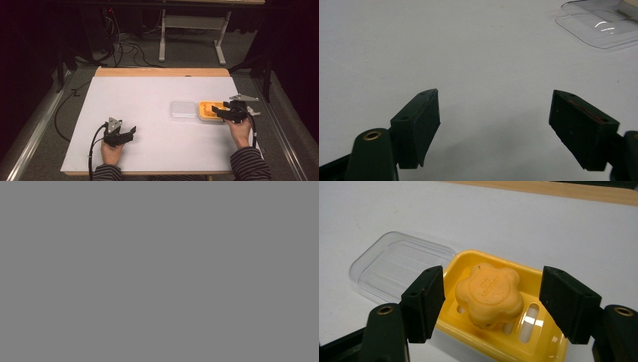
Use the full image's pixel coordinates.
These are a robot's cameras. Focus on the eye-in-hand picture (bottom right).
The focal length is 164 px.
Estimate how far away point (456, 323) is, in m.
0.167
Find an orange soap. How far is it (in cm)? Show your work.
Position in the image: (490, 296)
Edges: (470, 317), (514, 270)
Size in pixels = √((514 − 470)² + (317 − 270)²) = 64 px
Actual size ≈ 6.1 cm
Depth = focal length × actual size / size in pixels = 164 × 6.1 / 64 = 15.6 cm
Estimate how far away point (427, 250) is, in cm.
24.7
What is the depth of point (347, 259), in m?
0.255
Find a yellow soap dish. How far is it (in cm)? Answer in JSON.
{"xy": [529, 331], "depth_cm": 16.0}
